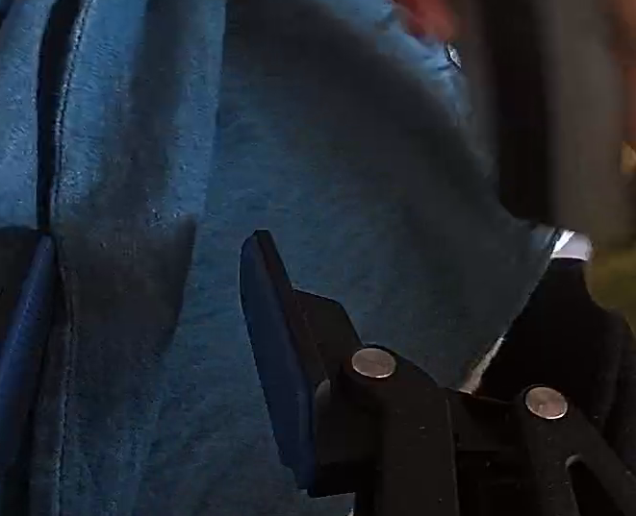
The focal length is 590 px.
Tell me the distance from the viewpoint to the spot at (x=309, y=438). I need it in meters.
approximately 0.077 m
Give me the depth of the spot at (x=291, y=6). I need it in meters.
approximately 0.207 m
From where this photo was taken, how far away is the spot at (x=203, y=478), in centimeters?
approximately 12.6 cm
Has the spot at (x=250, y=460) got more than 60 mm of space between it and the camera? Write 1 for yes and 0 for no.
1
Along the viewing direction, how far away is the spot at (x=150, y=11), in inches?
approximately 5.6 in
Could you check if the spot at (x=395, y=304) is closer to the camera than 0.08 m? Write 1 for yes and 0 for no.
0
